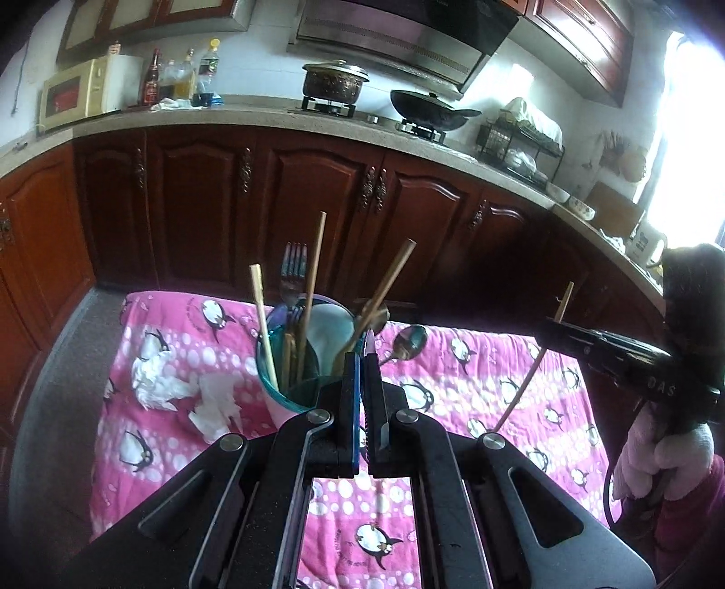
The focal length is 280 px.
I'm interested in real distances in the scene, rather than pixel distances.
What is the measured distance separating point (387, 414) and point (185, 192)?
97.7 cm

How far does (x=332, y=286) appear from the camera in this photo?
111.4 centimetres

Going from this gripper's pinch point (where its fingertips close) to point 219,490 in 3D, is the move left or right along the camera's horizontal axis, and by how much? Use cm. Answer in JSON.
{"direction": "left", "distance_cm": 3.2}

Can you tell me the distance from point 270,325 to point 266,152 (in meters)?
0.693

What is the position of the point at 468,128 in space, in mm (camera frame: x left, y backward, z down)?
(-604, -1246, -922)

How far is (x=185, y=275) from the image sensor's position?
0.970 m

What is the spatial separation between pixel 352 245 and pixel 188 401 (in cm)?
81.5

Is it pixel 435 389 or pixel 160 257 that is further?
pixel 160 257

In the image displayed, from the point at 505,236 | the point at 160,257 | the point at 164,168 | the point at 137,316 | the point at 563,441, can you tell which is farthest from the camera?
the point at 505,236

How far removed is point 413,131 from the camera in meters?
1.015

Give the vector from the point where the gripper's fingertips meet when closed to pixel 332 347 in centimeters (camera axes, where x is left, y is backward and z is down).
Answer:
(2.9, -17.6, 2.2)

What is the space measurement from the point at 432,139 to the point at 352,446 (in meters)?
1.217

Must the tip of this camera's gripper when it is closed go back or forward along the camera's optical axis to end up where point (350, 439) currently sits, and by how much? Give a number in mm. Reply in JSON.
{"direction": "back", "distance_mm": 57}

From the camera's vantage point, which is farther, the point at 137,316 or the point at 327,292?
the point at 327,292

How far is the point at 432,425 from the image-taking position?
0.243 feet

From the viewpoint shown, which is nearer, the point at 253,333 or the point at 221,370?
the point at 221,370

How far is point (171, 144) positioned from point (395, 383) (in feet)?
3.027

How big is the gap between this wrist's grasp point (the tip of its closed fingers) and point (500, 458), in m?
0.082

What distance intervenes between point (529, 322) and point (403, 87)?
1268 mm

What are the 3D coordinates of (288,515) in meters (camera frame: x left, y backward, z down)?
(0.015, -0.044, 0.046)

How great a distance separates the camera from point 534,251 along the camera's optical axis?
3.558 ft

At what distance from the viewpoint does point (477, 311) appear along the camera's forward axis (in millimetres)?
1317

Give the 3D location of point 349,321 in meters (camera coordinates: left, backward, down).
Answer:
(0.010, -0.296, 0.026)

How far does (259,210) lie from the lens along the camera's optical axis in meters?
0.864

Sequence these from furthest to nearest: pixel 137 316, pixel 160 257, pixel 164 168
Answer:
pixel 160 257, pixel 164 168, pixel 137 316

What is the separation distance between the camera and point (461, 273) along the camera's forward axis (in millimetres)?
1153

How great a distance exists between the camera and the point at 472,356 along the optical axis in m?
0.437
